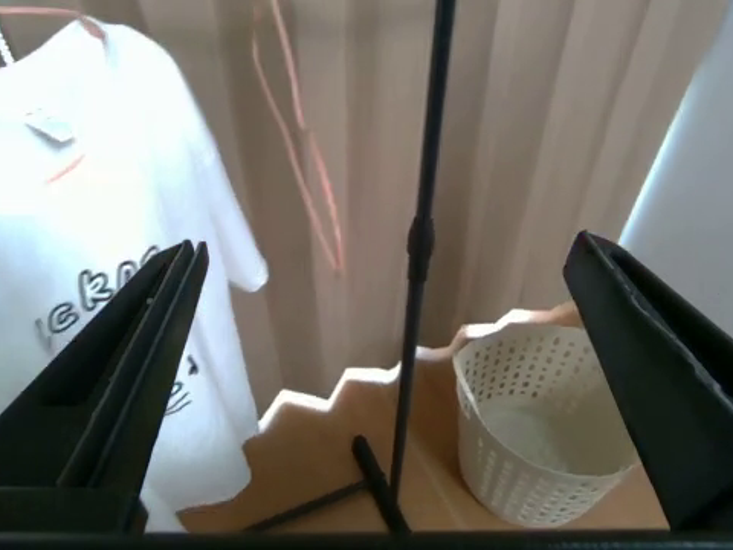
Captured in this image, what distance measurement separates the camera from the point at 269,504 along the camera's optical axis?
118.8 centimetres

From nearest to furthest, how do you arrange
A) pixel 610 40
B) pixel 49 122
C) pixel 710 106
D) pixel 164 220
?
pixel 49 122, pixel 164 220, pixel 610 40, pixel 710 106

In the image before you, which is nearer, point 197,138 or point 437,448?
point 197,138

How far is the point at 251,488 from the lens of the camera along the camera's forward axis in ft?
3.998

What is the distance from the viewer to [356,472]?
1.260m

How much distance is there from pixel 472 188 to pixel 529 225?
266 mm

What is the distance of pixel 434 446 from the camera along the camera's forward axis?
1321mm

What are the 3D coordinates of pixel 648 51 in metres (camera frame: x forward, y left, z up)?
(1.111, -0.621, 0.494)

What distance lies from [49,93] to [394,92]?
0.639 meters

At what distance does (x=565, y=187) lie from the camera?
4.289 feet

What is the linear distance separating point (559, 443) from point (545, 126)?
0.799m

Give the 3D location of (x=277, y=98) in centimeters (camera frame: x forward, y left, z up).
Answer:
(84.3, 15.1, 30.1)

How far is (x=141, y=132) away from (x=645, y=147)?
1286mm

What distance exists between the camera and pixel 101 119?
17.97 inches

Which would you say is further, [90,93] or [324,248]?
[324,248]

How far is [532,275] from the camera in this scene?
4.985ft

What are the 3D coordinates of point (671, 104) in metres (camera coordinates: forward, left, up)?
(1.261, -0.761, 0.426)

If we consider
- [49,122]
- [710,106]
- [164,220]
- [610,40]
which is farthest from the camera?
[710,106]

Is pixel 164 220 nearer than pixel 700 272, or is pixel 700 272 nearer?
pixel 164 220

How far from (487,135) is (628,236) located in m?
0.745

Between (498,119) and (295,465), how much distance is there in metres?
0.957

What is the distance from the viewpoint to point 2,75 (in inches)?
14.66

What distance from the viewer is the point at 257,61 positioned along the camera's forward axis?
79.0cm
